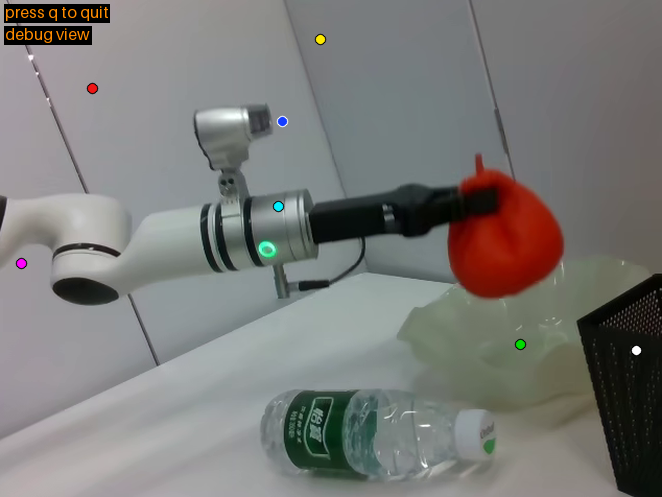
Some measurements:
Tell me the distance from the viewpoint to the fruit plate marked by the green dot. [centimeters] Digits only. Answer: 59.4
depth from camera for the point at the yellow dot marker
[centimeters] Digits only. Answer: 91.5
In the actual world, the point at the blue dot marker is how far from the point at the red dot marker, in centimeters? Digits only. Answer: 27.4
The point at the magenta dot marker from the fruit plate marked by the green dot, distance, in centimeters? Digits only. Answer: 62.8
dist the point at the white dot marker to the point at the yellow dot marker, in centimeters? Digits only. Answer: 71.2
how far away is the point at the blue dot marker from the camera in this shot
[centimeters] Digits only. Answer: 98.2
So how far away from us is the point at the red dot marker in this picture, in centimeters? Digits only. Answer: 85.4
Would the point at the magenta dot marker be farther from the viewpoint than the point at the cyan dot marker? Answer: Yes
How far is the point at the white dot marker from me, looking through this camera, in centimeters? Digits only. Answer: 32.0
